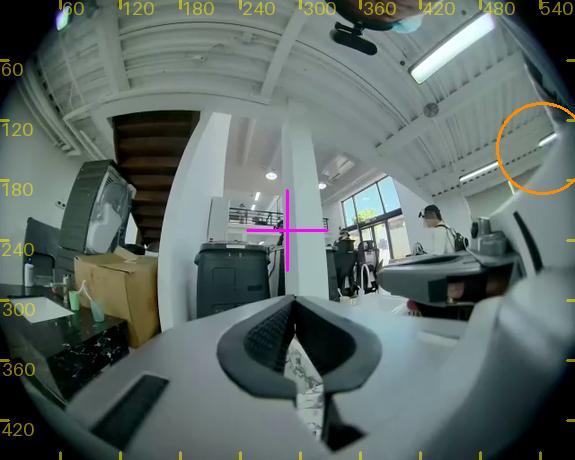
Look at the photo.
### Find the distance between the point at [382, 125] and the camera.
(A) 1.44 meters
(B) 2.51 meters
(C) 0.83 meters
A

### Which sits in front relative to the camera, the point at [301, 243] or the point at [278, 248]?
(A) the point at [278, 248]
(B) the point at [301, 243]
B

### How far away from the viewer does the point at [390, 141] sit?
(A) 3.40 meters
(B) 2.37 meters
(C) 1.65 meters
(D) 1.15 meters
C

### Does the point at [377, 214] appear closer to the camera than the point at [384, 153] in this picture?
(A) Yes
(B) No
B

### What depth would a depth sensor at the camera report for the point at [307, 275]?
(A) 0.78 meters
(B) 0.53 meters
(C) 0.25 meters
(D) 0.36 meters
A

